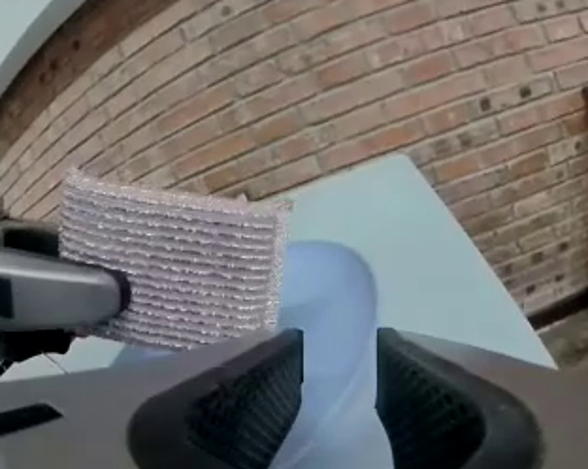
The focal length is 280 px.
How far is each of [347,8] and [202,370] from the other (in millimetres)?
660

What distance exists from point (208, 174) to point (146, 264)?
0.613 meters

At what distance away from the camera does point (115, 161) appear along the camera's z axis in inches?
29.69

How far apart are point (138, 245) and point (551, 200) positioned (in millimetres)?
868

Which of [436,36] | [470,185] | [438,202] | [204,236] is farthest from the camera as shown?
[470,185]

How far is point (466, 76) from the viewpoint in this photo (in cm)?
48.9

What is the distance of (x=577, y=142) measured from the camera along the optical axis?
485 mm

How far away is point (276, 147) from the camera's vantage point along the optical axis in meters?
0.650

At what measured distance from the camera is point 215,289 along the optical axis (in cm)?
14.9

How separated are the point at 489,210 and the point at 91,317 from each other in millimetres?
770

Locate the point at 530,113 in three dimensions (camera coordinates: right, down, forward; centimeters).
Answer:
(55.0, -26.8, 49.0)

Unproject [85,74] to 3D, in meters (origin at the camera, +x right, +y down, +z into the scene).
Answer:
(-0.608, -0.422, 0.653)

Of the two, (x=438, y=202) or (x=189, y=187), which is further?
(x=189, y=187)

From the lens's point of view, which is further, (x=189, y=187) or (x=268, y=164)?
(x=189, y=187)

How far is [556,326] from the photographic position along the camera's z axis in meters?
0.739

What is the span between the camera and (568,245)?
615 millimetres

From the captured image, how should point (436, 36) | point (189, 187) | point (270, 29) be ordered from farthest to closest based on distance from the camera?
point (189, 187) > point (270, 29) > point (436, 36)

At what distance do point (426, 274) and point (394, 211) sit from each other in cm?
14.3

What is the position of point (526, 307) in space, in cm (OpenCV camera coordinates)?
(72.6, 26.4, 73.5)

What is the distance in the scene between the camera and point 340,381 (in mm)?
175

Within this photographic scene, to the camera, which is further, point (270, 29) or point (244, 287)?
point (270, 29)

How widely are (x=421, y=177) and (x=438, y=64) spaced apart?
11.87 inches

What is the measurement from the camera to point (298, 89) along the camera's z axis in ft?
1.898
